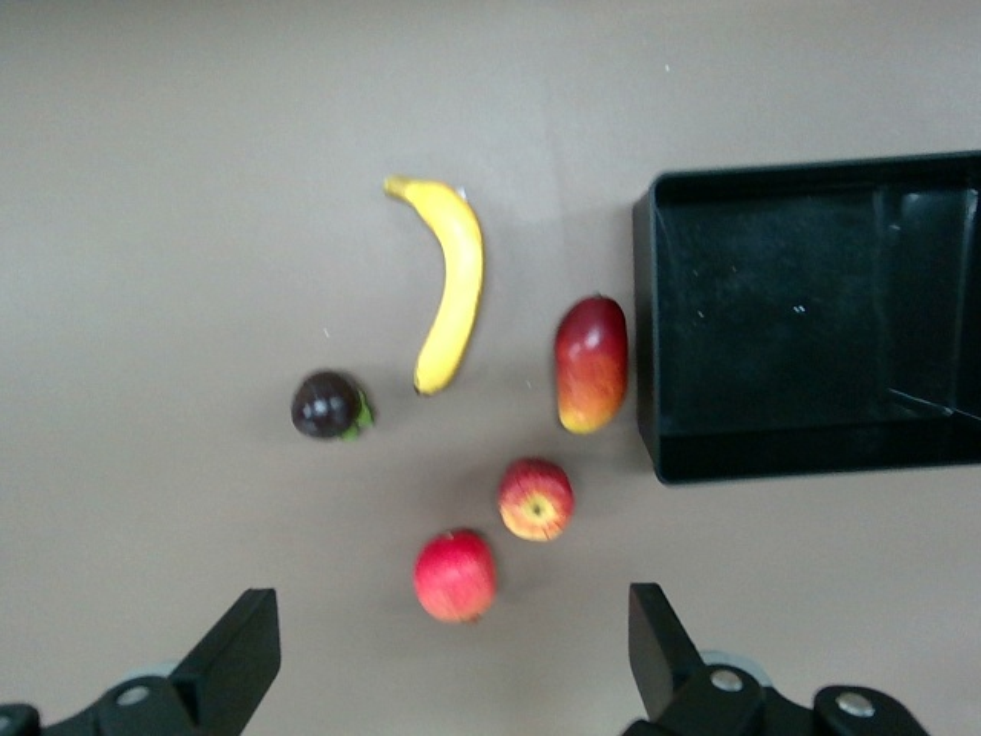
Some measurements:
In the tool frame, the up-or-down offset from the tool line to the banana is 17.0 cm up.
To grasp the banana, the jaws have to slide left.
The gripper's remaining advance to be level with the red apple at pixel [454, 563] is 35.6 cm.
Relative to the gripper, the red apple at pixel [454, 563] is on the left.
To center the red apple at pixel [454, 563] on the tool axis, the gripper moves 2.7 cm left and 13.8 cm down.
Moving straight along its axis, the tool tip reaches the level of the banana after 35.1 cm.
